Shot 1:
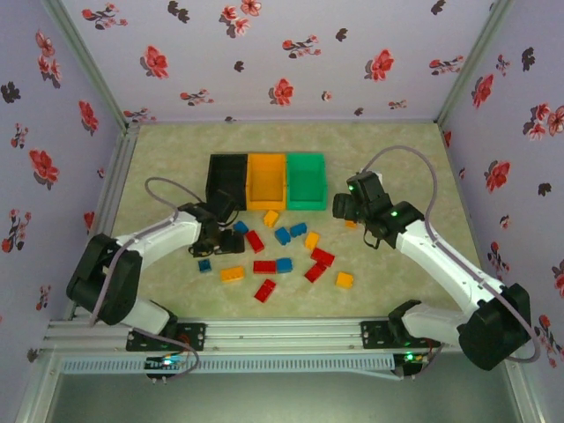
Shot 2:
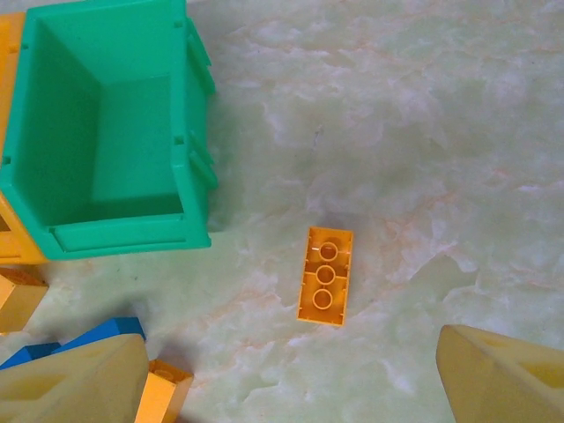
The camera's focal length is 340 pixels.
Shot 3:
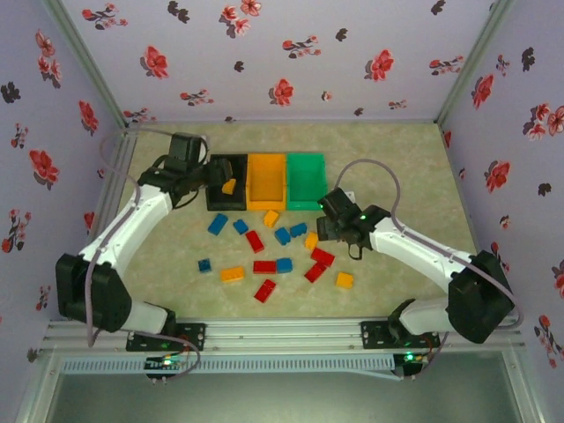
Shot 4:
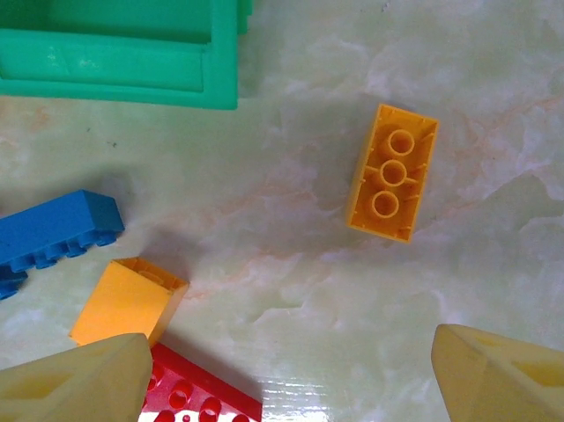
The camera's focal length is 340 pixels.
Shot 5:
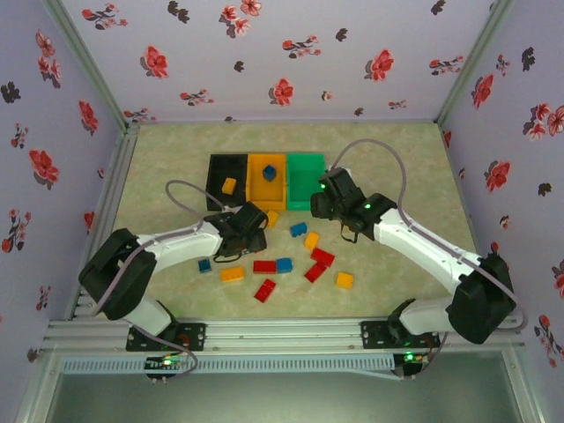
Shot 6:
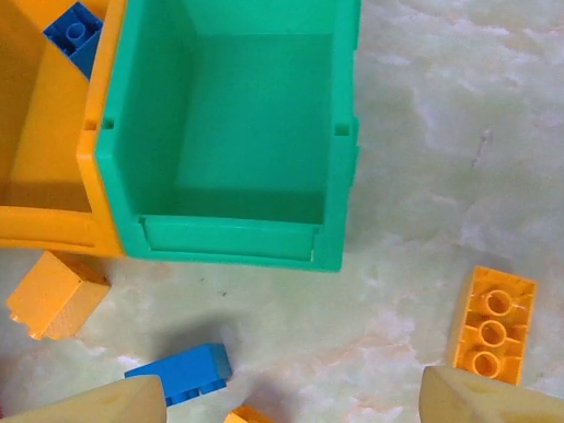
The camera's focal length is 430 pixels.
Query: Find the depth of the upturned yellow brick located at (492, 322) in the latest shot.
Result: about 21.5 cm
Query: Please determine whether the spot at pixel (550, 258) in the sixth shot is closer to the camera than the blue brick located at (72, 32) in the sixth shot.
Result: yes
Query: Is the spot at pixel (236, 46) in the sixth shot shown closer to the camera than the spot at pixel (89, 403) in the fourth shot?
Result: no
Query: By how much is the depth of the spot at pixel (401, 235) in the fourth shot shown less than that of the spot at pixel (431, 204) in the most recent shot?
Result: 9.1 cm
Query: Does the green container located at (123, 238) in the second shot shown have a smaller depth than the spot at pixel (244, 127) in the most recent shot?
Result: yes
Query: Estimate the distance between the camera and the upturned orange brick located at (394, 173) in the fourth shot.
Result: about 17.3 cm
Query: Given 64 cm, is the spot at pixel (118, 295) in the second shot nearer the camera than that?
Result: yes
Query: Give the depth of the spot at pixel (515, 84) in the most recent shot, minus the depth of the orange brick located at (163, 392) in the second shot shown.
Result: 5.9 cm
